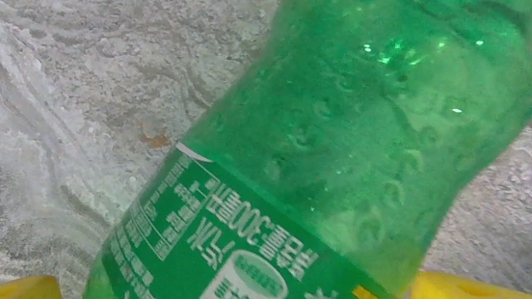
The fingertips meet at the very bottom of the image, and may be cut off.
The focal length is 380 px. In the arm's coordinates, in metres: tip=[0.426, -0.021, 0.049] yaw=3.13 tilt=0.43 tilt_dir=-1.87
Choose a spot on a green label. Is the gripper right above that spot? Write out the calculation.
Green label: pixel (239, 294)
Where the gripper would land: (233, 295)
Gap right in the image ~ -0.003 m
Gap up in the image ~ 0.013 m
Image right, in the arm's axes = (cos(yaw), sin(yaw)) = (cos(3.13), sin(3.13)) = (-1.000, 0.012)
Image up, in the arm's axes = (-sin(yaw), cos(yaw)) = (-0.012, -1.000)
Move = gap right * image right + gap up * image up = -0.003 * (-1.000, 0.012) + 0.013 * (-0.012, -1.000) = (0.003, -0.013) m
Target = tip + move = (0.426, -0.021) + (0.003, -0.013) = (0.429, -0.034) m
Length of the move = sqrt(0.003**2 + (-0.013)**2) = 0.013 m
Lined up (within 0.02 m)? 0.013 < 0.02, so yes
